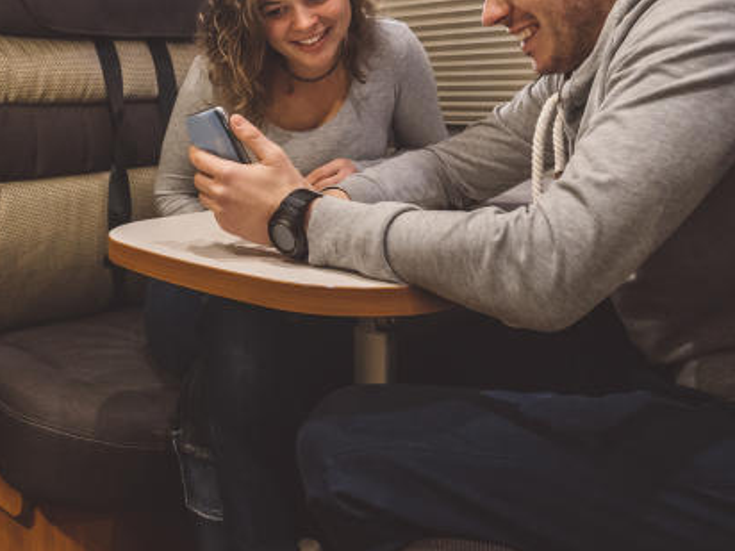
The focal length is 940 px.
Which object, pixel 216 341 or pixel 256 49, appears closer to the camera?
pixel 216 341

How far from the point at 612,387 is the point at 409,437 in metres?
0.40

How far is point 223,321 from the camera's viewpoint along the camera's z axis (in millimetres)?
1417

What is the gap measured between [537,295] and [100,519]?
93cm

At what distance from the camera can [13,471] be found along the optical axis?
1554 millimetres

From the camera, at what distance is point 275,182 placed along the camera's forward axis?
4.13ft

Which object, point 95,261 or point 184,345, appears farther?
point 95,261

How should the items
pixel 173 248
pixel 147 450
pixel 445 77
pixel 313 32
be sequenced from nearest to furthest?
pixel 173 248, pixel 147 450, pixel 313 32, pixel 445 77

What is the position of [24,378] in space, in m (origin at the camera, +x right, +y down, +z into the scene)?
(-0.61, 0.19, 1.61)

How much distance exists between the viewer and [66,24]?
201cm

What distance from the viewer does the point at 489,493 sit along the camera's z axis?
3.58 ft

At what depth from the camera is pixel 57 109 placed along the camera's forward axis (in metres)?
1.99

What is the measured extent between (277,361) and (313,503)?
0.31 metres

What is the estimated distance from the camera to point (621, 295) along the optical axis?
1242 millimetres

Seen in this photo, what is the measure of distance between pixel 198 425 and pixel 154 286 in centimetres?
35

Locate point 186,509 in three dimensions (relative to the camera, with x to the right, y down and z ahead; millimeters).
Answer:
(-323, 412, 1671)

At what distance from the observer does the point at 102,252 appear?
204 centimetres

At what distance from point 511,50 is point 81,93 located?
1.12 meters

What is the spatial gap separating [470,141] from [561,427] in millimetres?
711

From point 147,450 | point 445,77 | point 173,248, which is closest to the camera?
point 173,248

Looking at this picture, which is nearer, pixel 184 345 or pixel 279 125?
pixel 184 345

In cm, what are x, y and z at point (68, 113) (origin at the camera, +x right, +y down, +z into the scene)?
(-67, -36, 201)

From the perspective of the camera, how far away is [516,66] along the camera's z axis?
2.51 m
